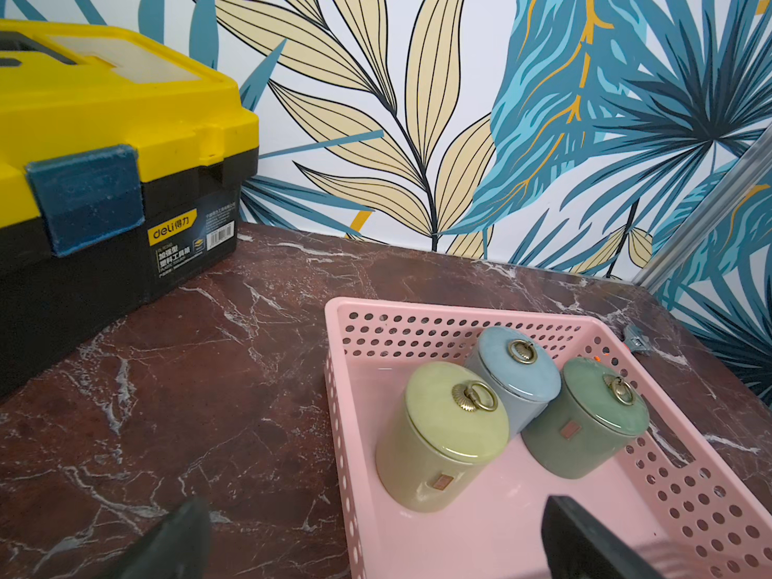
**how far to the blue canister seen at (x=513, y=364) from the fingertips
[centimetres] Format: JSON**
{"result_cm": 23.7}

**Estimate how far the olive-green tea canister seen at (x=444, y=436) sits to the left or right of the gripper tips. [centimetres] Format: JSON Positive means right.**
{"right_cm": 4.6}

**sideways and vertical correction to aim the gripper at the pink basket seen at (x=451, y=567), in centimetres? Format: JSON Positive means right and down.**
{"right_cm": 5.7, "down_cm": 19.1}

**Please estimate how far the olive-green tea canister seen at (x=444, y=436) lies ahead of the gripper tips along its pointing axis. [centimetres] Format: JSON**
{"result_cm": 11.1}

**What is the forward (approach-axis) distance from the jaw tips to the pink basket, in centimetres? Format: JSON**
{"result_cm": 9.2}

